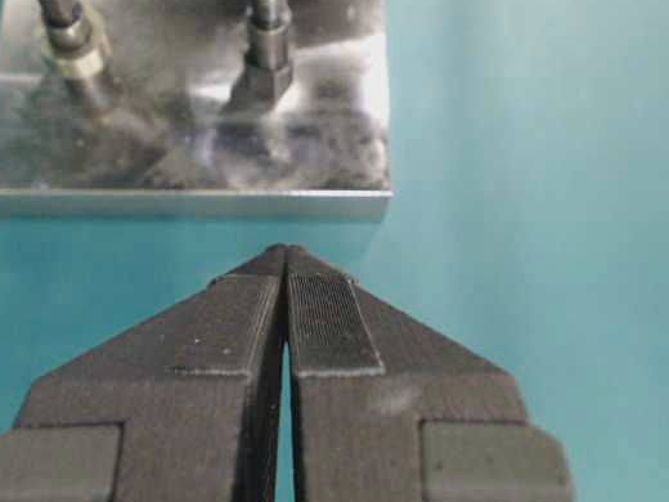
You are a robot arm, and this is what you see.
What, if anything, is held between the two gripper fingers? Nothing is held between the gripper fingers.
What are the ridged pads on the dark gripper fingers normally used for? They help the fingers grip objects without slipping.
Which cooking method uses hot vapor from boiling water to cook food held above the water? Steaming
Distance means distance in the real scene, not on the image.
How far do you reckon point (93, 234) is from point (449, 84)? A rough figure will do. ~16 centimetres.
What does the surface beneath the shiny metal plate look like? It is a smooth, plain teal surface.
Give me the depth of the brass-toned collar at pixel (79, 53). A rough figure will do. ~29 centimetres.
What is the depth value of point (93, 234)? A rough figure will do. ~31 centimetres.
